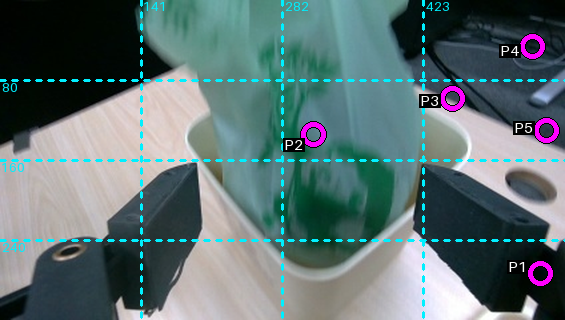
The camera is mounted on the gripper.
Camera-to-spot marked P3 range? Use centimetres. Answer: 144.2 centimetres
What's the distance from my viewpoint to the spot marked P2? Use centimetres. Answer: 12.9 centimetres
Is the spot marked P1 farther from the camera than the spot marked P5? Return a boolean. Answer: false
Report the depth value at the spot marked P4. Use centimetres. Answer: 170.2 centimetres
